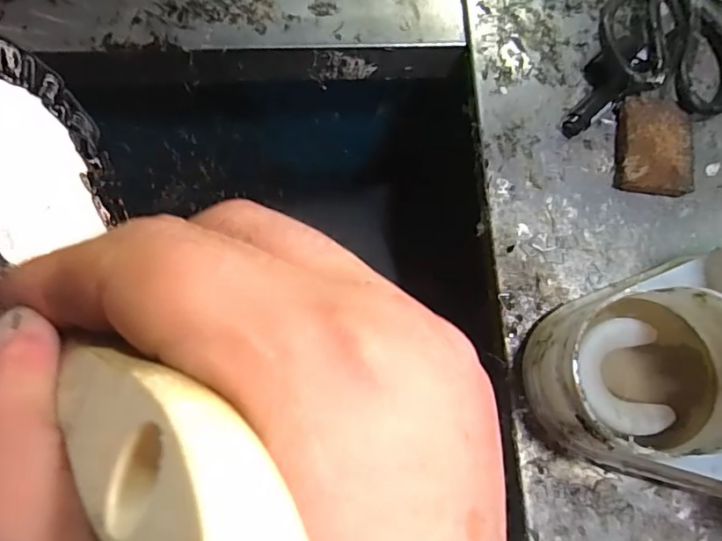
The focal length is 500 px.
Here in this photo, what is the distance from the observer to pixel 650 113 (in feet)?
1.181

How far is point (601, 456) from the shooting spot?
0.295 metres

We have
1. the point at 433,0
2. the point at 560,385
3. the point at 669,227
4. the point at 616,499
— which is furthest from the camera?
the point at 433,0

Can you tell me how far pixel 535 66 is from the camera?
38.3cm

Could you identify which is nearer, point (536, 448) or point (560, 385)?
point (560, 385)

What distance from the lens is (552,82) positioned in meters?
0.380

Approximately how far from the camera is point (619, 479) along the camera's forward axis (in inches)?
12.11

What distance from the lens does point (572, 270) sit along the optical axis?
34.1cm

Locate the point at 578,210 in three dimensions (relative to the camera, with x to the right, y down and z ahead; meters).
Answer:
(0.152, -0.042, 0.352)

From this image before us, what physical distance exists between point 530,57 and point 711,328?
23.2 centimetres

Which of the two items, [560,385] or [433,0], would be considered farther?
[433,0]

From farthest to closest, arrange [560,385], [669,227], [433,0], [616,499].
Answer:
1. [433,0]
2. [669,227]
3. [616,499]
4. [560,385]

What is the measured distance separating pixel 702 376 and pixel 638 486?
0.077m

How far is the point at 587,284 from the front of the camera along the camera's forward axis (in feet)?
1.109

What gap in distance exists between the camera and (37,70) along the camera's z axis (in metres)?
0.170

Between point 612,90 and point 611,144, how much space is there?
0.038 m

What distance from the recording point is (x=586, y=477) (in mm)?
307

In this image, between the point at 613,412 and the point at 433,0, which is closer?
the point at 613,412

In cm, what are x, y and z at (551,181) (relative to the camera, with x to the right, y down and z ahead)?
(13.6, -6.3, 35.8)

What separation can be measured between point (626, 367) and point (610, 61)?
8.53 inches

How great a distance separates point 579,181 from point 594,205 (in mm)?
20

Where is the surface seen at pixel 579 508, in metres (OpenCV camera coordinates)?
(0.131, 0.143, 0.302)

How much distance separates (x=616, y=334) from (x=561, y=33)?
24.2 cm
